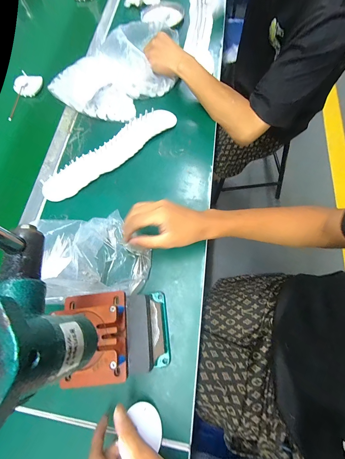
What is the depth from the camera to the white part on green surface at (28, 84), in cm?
59.1
